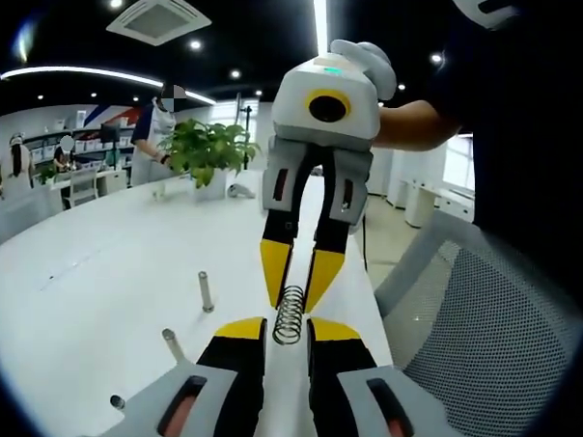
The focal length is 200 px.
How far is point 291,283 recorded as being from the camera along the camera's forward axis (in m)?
0.310

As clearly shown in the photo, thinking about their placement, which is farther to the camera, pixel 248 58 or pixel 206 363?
pixel 248 58

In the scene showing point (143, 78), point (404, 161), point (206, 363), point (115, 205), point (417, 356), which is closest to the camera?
point (206, 363)

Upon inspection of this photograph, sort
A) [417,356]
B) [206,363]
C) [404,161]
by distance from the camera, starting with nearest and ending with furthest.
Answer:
[206,363] < [417,356] < [404,161]

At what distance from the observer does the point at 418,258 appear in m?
0.257

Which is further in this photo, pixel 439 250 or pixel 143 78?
pixel 143 78

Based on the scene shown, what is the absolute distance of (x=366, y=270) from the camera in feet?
1.174

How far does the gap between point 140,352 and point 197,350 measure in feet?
0.233

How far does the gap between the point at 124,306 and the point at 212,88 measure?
17.883 feet

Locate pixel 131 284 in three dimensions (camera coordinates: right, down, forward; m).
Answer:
(-0.260, 0.105, 0.243)

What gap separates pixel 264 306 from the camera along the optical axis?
25.6 centimetres

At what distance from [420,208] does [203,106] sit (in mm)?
5850

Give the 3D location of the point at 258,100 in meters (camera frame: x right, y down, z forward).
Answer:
(-0.836, -2.994, 4.509)

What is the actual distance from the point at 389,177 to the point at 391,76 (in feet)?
18.425

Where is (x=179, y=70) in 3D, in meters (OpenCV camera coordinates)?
(-2.409, -3.215, 3.028)

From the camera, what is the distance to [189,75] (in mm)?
3326

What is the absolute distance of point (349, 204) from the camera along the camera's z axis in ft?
0.461

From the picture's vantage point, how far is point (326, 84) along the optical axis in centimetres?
9.6

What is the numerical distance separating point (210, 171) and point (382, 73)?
702mm

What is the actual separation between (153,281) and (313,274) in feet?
0.918

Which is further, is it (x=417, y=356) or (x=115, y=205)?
(x=115, y=205)

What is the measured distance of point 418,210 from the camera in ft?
11.085

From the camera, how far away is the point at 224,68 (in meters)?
3.289
